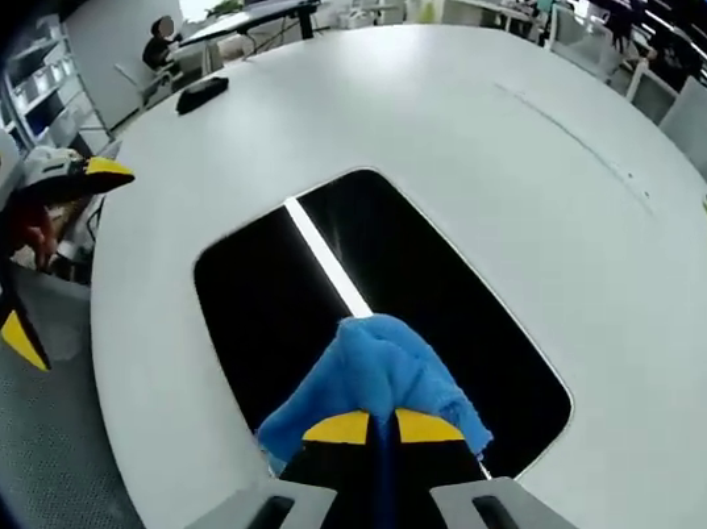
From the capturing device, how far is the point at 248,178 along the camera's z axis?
230 mm

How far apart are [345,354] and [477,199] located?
0.155 m

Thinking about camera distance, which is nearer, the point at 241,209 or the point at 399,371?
the point at 399,371

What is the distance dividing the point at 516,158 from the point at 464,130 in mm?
61

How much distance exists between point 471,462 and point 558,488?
115 millimetres

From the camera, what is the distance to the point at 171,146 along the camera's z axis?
29.7 cm

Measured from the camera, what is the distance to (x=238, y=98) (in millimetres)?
341

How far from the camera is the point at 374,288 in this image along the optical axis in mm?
160

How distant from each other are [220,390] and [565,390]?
207 millimetres

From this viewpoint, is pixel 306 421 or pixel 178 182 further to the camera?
pixel 178 182

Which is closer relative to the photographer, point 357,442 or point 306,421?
point 357,442

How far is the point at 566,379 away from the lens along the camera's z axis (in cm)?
12.2

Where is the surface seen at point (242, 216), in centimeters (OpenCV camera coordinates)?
(-8.8, -3.9, 20.6)

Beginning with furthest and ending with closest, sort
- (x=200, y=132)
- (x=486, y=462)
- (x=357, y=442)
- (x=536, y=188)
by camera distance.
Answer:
(x=200, y=132)
(x=536, y=188)
(x=486, y=462)
(x=357, y=442)

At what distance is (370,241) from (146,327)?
18.1 cm

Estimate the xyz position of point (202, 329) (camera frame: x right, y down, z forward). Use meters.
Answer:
(-0.101, 0.041, 0.161)

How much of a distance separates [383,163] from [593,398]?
0.238 m

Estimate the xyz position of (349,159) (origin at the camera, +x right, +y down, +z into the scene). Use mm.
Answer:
(-4, -90, 228)

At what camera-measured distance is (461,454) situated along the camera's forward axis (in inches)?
2.57

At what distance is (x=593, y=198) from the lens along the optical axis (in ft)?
0.637

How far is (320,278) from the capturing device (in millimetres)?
167

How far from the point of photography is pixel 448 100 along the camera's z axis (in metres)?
0.282

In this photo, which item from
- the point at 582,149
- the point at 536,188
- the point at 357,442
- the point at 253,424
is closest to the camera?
the point at 357,442
